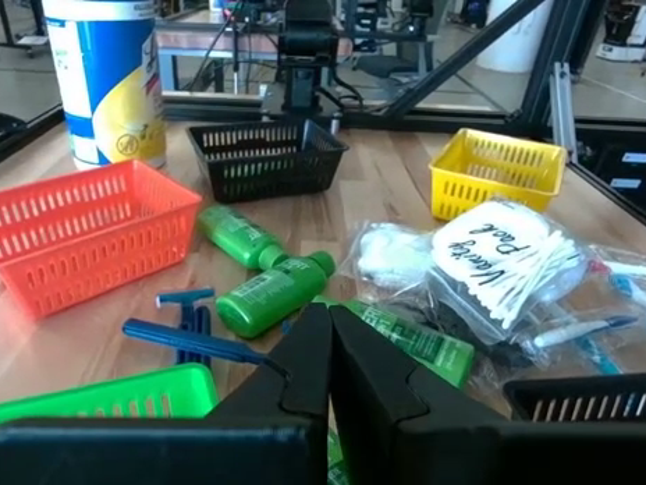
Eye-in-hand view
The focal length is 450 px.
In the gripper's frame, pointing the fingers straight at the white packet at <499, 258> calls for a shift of 13.3 centimetres to the right and 5.1 centimetres down.
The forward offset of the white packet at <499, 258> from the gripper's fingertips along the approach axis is 18.9 centimetres.
